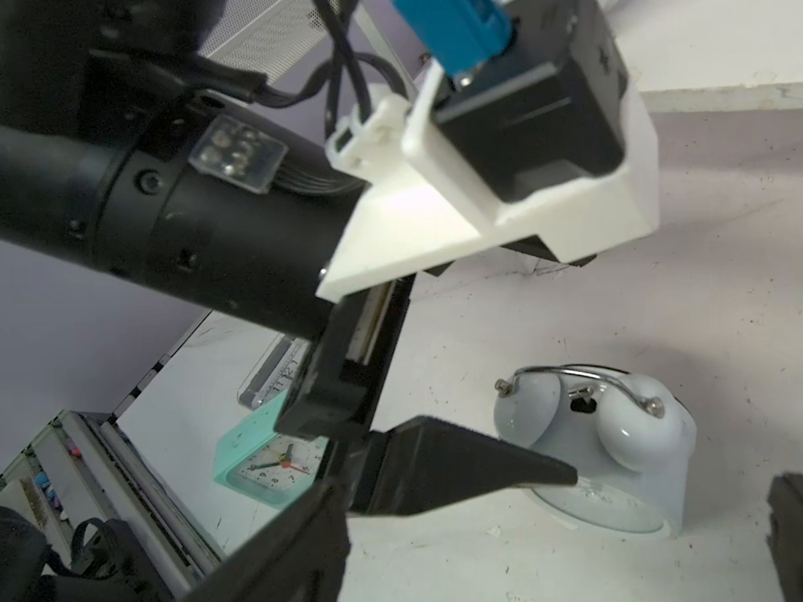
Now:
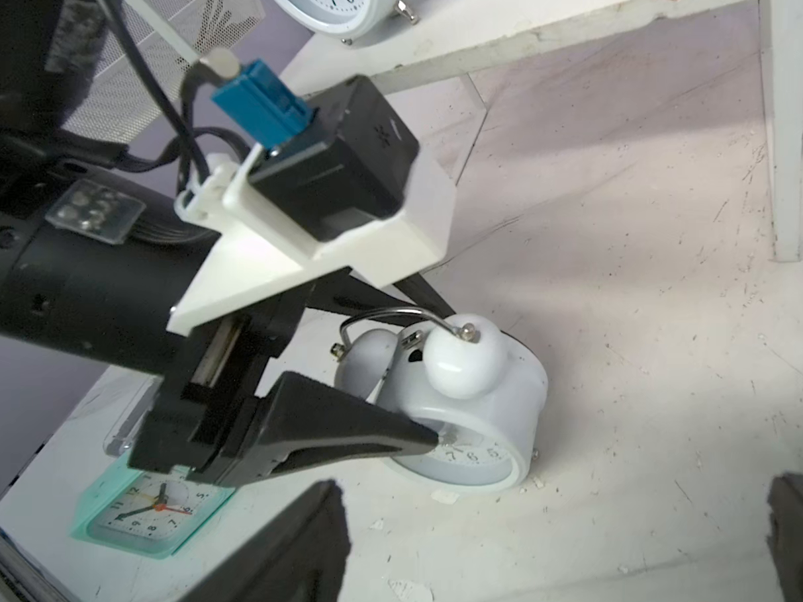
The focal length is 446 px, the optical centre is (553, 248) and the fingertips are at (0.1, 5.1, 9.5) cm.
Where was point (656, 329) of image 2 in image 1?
out of view
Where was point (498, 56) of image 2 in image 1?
[724, 104]
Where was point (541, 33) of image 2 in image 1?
[789, 90]
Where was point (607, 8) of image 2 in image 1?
out of view
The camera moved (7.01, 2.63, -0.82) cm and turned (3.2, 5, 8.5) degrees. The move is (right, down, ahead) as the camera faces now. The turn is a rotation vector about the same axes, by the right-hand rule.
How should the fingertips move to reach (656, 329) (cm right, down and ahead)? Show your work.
In image 1: out of view, so can't triangulate
Estimated depth ≈ 26.8 cm
Right of the camera ≈ 6.2 cm
Down from the camera ≈ 4.6 cm
Offset = (right, down, depth) - fingertips = (6.2, 4.6, 26.8) - (0.1, 5.1, 9.5) = (6.1, -0.5, 17.3) cm
Would closing now pinch that exact spot? no
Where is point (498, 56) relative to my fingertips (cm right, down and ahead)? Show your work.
In image 1: (724, 104)
Lens distortion: small
Without the rotation = (724, 104) rotated by (-3.2, -5, -8.5) degrees = (658, 115)
Parallax in x = 658 - 498 = 160 px
Pixels from centre = 658 - 553 = 105 px
Depth = (focal length × move right - pixels from centre × move ahead) / parallax = (446 × 7.01 - 105 × (-0.82)) / 160 = (3126.46 - (-86.1)) / 160 = 3212.56 / 160 = 20.1 cm
Right of the camera ≈ -2.5 cm
Down from the camera ≈ -8.0 cm
Offset = (right, down, depth) - fingertips = (-2.5, -8.0, 20.1) - (0.1, 5.1, 9.5) = (-2.6, -13.1, 10.6) cm
Would closing now pinch that exact spot? no
